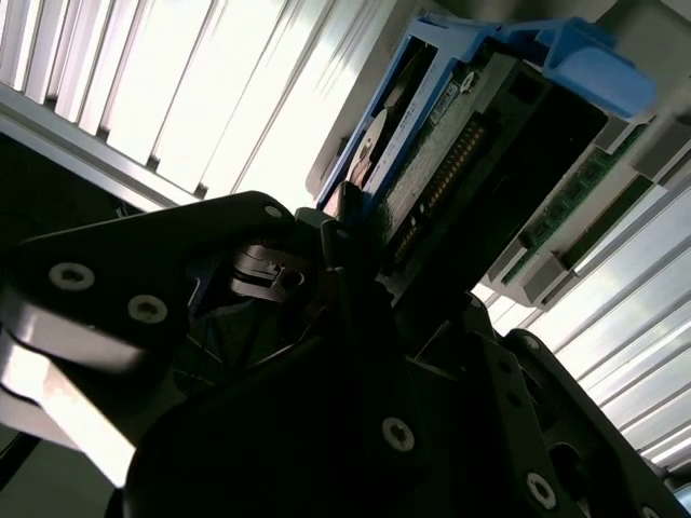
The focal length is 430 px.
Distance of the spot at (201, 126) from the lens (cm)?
The spot at (201, 126) sits about 29.8 cm away.

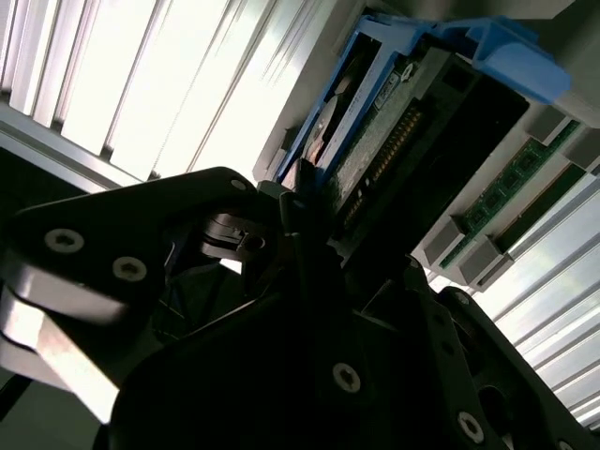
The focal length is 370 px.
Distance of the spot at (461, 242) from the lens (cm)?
The spot at (461, 242) sits about 26.9 cm away.

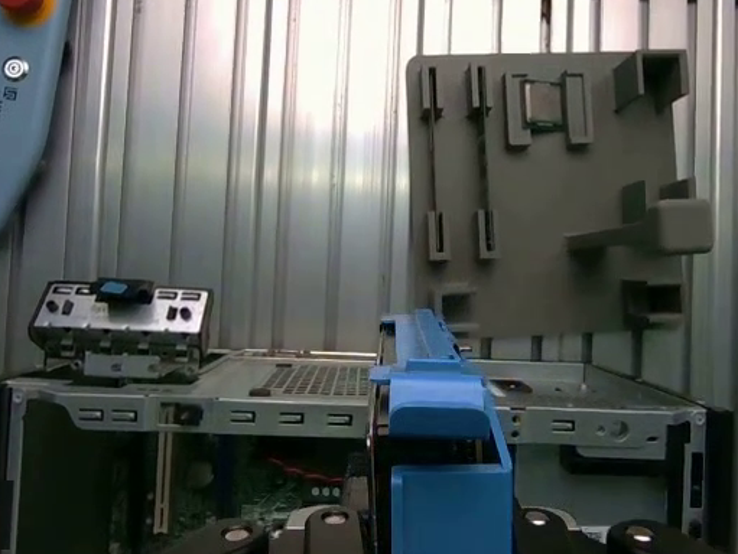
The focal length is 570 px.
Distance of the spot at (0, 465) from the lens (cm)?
The spot at (0, 465) sits about 26.6 cm away.

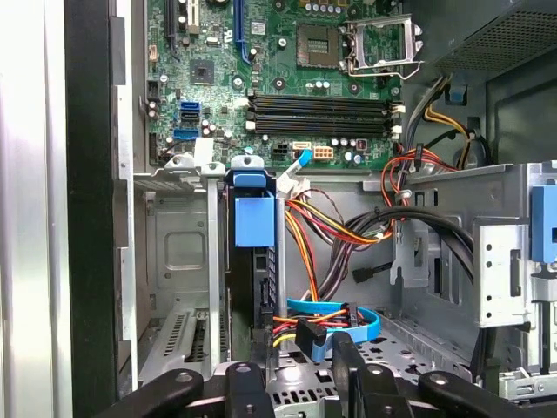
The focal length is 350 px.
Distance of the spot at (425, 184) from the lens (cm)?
The spot at (425, 184) sits about 31.1 cm away.

